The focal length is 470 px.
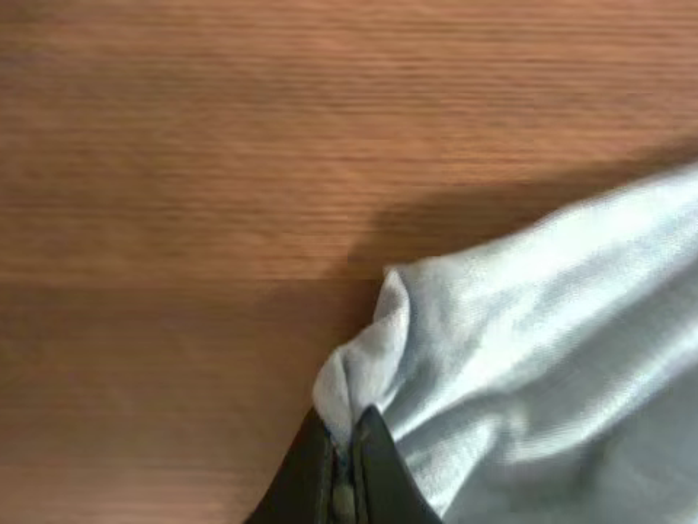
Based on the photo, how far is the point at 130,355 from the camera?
105 millimetres

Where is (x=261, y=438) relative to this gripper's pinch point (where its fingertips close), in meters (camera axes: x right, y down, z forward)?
(-0.018, 0.005, 0.008)

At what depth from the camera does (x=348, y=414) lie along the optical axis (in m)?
0.09

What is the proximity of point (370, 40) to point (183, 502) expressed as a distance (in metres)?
0.11

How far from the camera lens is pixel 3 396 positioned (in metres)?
0.10

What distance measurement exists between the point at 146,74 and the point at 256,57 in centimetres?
2.6

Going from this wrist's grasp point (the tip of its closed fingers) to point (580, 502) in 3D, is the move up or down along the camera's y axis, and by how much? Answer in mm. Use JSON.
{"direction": "down", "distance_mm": 17}

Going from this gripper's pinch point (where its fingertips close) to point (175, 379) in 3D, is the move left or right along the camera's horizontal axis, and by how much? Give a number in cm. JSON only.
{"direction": "left", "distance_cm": 3.7}

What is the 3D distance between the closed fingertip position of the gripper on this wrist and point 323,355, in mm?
16

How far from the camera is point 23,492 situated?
10.4 cm

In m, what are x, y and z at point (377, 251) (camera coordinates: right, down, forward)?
(0.006, -0.002, 0.105)

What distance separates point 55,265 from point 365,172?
73 mm

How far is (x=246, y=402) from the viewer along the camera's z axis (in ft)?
0.34

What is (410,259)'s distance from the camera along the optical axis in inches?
4.11

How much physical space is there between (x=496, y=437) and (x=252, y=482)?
2.11 inches

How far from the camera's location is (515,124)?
4.13 inches

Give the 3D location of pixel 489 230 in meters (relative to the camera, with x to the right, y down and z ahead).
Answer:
(0.031, -0.007, 0.104)

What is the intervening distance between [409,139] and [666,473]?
90 mm

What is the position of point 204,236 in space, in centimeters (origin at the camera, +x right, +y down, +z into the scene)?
(-3.2, -0.6, 10.5)

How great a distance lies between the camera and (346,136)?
0.347 feet

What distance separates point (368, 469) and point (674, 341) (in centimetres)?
7.5

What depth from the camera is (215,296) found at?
0.10m
